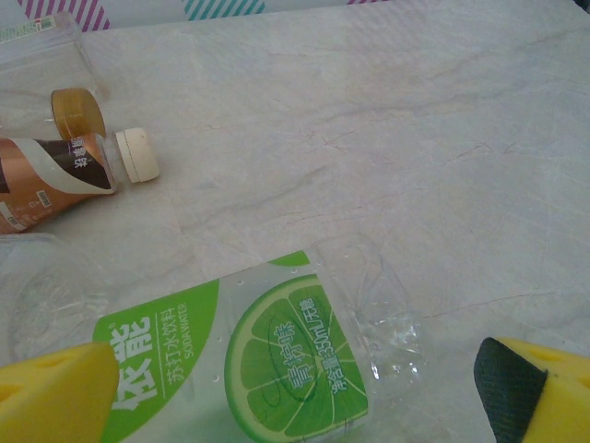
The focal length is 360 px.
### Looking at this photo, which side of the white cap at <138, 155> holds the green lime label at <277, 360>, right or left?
Right

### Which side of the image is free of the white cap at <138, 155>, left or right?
Right

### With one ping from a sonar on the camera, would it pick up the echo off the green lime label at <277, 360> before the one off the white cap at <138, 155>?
Yes

